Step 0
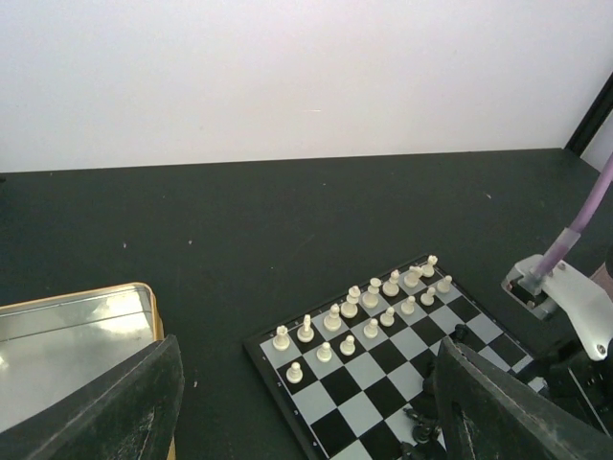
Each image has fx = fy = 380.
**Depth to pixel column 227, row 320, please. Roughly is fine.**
43 centimeters

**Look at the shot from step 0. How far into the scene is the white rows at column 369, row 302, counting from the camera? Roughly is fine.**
44 centimeters

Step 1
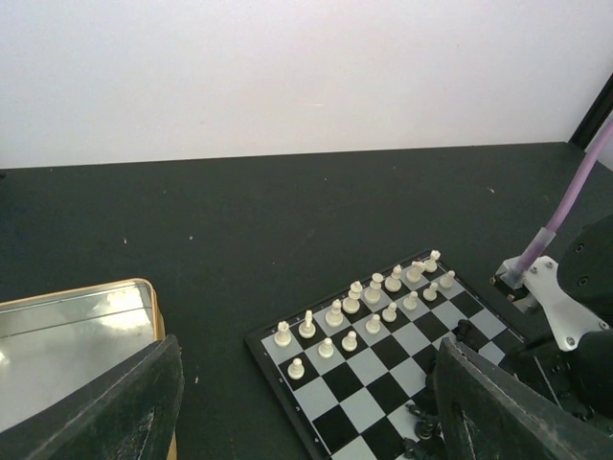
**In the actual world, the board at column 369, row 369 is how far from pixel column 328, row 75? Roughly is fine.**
48 centimeters

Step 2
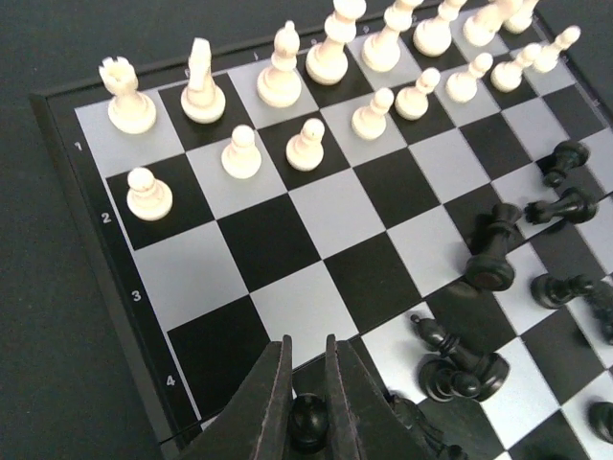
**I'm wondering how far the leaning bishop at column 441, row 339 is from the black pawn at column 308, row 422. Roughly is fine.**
8 centimeters

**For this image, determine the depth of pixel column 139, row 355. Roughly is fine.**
13 centimeters

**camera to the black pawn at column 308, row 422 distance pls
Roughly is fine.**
8 centimeters

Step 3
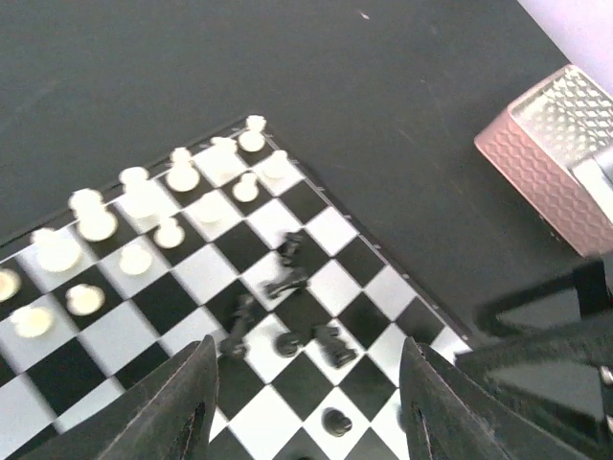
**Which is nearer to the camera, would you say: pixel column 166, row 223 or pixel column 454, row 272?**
Pixel column 166, row 223

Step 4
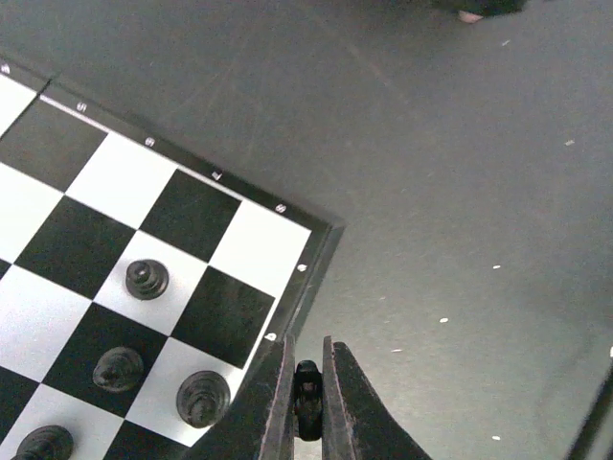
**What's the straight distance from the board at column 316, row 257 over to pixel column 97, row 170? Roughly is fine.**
10 centimeters

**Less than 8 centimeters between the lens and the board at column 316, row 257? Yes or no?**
No

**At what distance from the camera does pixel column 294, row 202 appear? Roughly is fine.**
17 centimeters

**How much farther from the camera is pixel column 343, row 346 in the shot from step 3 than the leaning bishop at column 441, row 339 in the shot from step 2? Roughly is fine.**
10 centimeters

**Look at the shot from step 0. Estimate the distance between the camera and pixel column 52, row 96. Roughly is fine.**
56 centimeters

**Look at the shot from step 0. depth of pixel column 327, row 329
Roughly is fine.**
42 centimeters

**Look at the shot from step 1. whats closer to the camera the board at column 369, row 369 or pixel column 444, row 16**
The board at column 369, row 369

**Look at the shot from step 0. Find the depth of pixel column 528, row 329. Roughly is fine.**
46 centimeters

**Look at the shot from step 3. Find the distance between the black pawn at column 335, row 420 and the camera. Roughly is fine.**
23 centimeters

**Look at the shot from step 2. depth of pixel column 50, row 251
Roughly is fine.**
14 centimeters

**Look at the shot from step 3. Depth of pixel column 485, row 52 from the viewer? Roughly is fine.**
50 centimeters

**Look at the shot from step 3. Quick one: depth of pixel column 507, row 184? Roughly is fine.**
39 centimeters

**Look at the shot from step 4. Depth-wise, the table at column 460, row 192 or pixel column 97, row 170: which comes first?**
Pixel column 97, row 170

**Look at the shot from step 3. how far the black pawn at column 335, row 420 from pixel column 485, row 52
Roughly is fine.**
50 centimeters

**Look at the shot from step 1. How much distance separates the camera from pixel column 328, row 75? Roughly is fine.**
63 centimeters

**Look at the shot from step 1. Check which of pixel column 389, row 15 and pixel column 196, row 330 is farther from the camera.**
Pixel column 389, row 15

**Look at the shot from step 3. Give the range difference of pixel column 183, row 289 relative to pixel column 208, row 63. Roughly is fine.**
-11 centimeters

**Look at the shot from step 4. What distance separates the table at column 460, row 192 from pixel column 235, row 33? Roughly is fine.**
15 centimeters

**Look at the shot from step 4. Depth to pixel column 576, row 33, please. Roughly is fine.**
27 centimeters

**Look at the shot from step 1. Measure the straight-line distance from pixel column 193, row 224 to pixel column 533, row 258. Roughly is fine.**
42 centimeters

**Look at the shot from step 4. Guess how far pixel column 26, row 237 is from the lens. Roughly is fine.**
14 centimeters

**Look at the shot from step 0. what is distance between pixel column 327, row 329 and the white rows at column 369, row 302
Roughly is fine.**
6 centimeters

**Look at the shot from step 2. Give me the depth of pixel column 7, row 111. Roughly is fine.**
16 centimeters

